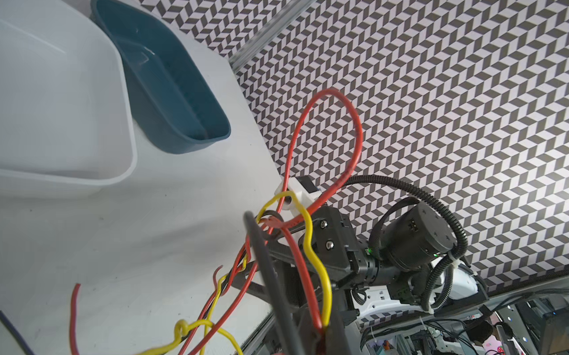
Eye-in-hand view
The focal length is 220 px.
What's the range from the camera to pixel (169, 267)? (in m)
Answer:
0.360 m.
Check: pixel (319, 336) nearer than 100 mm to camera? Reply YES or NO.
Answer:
YES.
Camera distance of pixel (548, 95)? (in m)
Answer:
0.482 m.
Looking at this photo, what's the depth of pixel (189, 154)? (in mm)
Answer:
518 mm.
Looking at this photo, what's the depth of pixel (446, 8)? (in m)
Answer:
0.588 m.
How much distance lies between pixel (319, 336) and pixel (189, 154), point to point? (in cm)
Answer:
50.2 cm.
